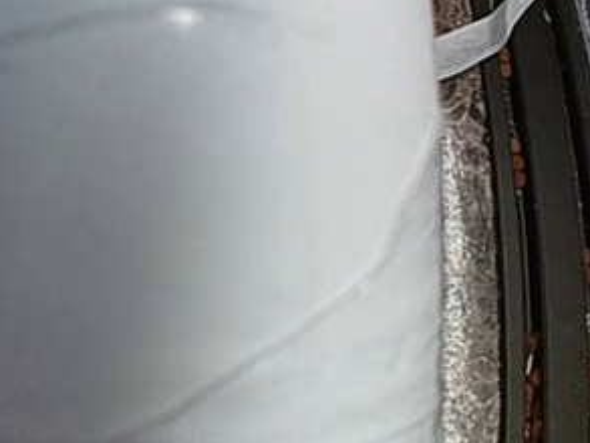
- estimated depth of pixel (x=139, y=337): 1.8 in.
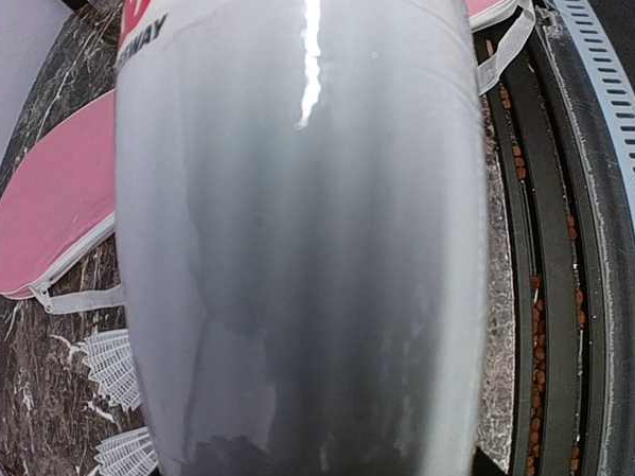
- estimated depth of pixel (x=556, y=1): 8.9 in.
